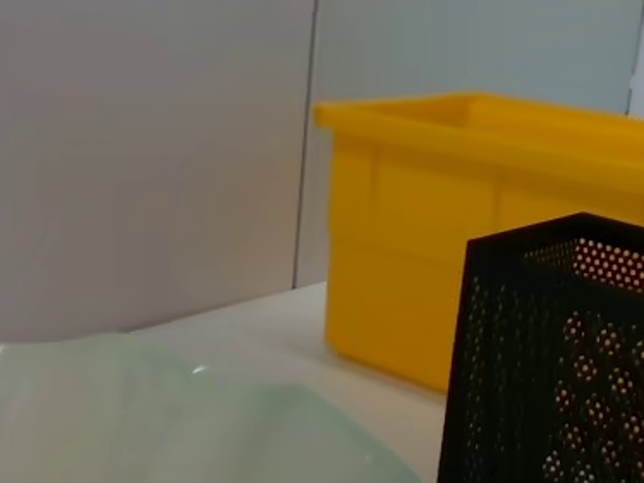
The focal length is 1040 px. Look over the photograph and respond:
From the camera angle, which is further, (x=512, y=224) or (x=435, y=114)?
(x=435, y=114)

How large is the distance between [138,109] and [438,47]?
234 millimetres

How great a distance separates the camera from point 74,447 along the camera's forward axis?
0.339m

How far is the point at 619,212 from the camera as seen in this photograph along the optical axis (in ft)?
1.296

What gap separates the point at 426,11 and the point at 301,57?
0.371ft

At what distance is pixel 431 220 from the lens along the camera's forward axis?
1.480ft

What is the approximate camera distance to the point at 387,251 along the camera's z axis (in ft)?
1.533

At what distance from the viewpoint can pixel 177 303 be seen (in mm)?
525

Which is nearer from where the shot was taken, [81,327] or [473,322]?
[473,322]

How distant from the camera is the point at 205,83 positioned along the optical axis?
50.3cm

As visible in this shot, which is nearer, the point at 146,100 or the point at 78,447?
the point at 78,447

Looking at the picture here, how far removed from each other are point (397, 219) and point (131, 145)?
12.5 centimetres

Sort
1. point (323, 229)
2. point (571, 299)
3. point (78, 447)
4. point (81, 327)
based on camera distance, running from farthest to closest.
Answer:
point (323, 229) → point (81, 327) → point (78, 447) → point (571, 299)

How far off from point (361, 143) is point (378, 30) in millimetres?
155

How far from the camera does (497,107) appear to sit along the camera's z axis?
0.563 metres

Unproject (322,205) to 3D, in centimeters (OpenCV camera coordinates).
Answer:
(0.0, -2.0, 59.1)

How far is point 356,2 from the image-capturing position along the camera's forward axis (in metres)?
0.571

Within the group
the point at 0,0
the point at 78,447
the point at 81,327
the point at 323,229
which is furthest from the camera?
the point at 323,229

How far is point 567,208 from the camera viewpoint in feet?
1.344

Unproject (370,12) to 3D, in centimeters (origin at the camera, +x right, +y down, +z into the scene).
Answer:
(2.7, -12.8, 58.2)

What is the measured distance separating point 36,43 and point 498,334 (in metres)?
0.241

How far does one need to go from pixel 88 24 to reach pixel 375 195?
142 mm

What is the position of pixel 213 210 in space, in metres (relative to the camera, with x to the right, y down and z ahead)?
(-0.054, -0.016, 0.527)
